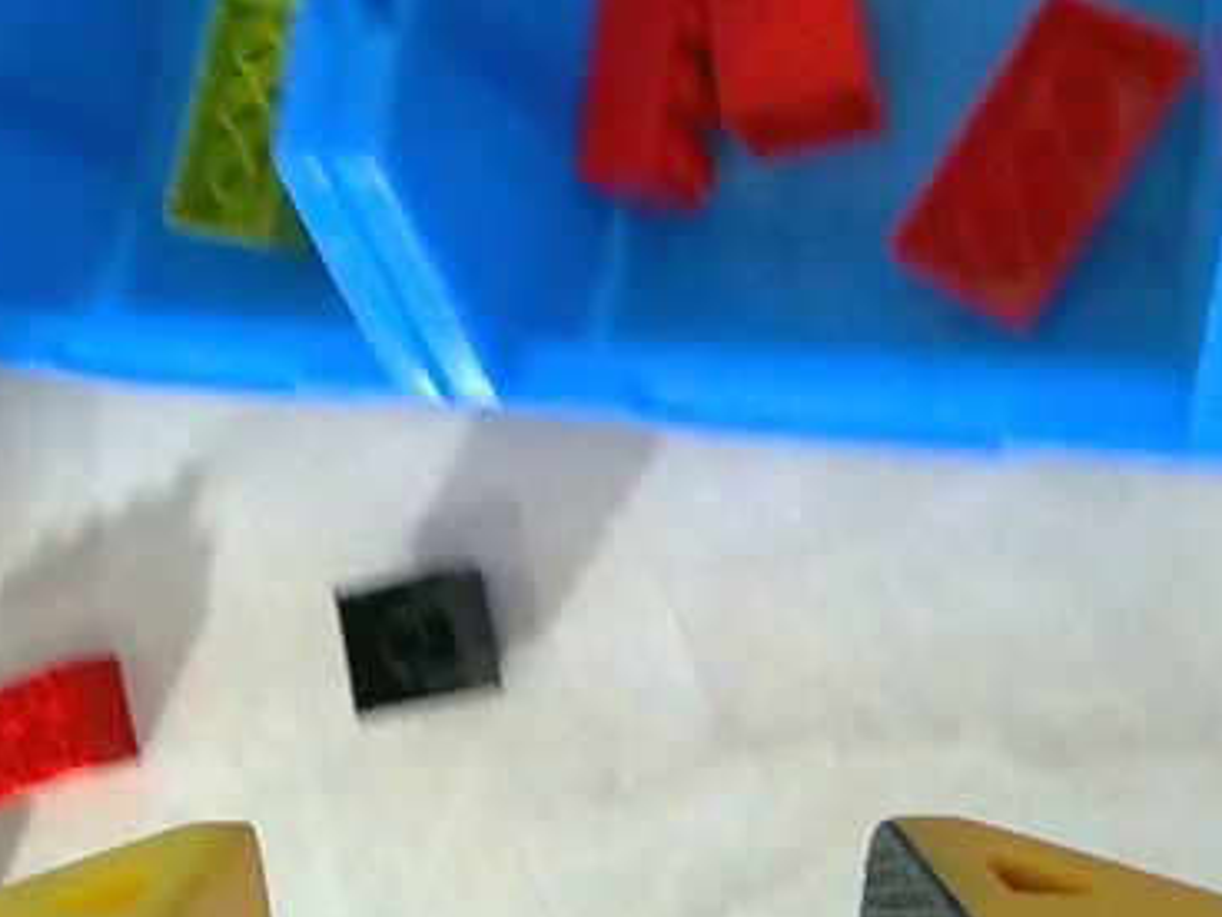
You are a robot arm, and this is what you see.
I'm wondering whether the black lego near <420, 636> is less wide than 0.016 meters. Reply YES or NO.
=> NO
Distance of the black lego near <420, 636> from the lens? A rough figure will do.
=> approximately 12 inches
